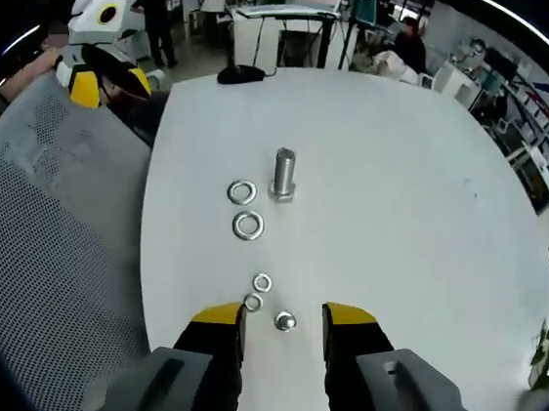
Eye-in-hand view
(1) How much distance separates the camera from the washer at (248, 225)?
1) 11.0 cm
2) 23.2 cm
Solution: 2
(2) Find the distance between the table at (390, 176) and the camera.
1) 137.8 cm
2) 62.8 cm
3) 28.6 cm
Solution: 3
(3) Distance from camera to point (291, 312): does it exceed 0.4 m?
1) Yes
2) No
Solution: 2
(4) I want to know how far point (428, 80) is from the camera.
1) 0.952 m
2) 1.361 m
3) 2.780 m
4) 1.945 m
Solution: 2
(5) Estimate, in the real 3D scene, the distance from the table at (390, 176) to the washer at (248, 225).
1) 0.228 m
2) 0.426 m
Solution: 1
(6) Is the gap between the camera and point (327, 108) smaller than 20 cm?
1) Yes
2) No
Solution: 2
